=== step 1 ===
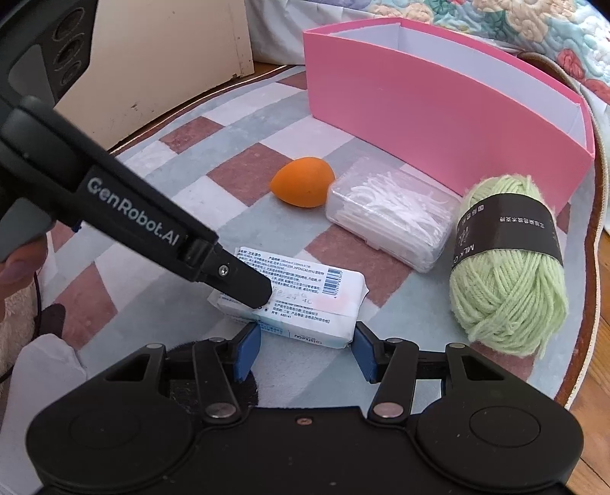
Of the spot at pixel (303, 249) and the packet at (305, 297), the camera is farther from the spot at pixel (303, 249).
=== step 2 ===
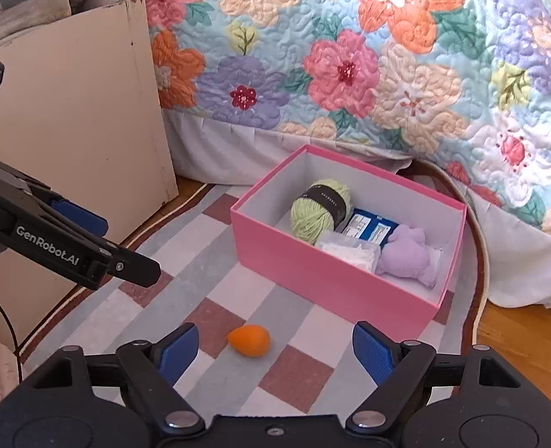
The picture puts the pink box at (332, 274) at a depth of thirty-six centimetres.
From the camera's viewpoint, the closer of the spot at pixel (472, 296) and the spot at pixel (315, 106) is the spot at pixel (472, 296).
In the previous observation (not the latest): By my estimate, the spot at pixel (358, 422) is five centimetres from the camera.
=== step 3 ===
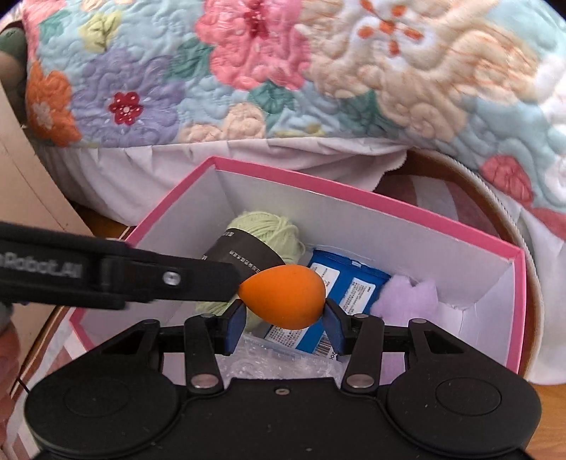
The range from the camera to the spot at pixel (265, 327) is twenty-two centimetres.
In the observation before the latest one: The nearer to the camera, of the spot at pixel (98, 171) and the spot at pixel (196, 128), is the spot at pixel (98, 171).
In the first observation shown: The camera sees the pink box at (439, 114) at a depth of nineteen centimetres.
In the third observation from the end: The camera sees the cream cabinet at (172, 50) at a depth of twenty-eight centimetres.
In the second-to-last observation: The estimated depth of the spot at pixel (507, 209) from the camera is thirty-six centimetres.
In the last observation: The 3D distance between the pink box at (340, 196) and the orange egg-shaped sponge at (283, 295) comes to ten centimetres.
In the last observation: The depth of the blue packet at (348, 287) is twenty-three centimetres.
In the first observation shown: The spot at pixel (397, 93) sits twenty centimetres from the camera.
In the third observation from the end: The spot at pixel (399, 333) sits sixteen centimetres from the camera.
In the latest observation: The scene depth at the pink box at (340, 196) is nineteen centimetres.
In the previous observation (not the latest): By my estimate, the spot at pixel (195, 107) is fifty-four centimetres from the camera.
